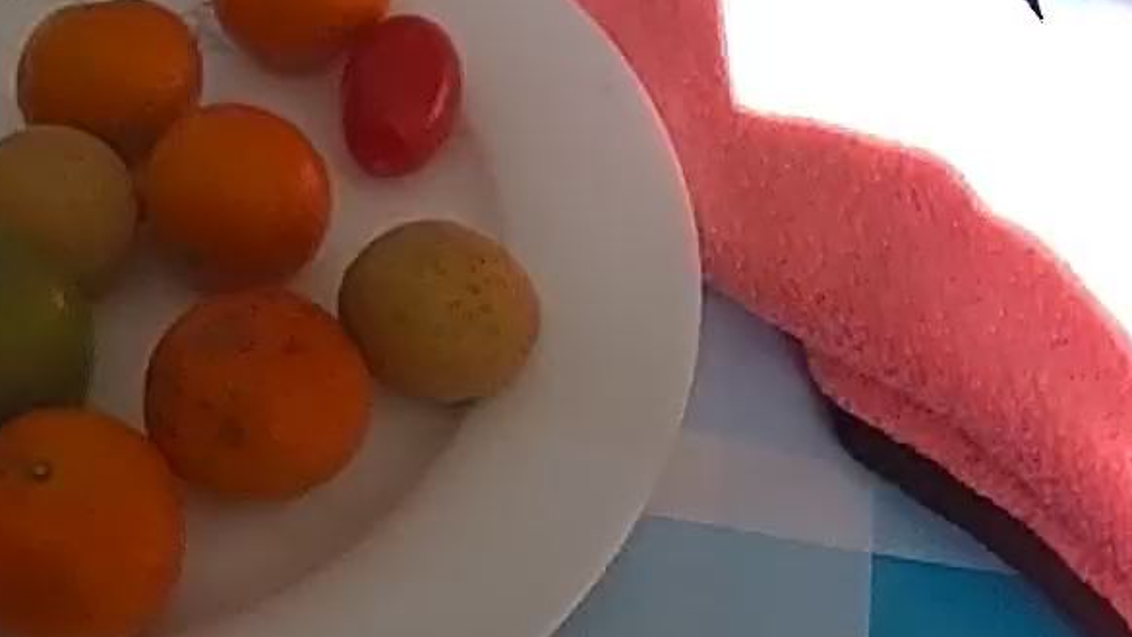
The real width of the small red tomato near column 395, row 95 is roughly 0.8 inches.
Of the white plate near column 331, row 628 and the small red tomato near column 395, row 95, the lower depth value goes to the white plate.
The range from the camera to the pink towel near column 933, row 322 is 8.3 inches.
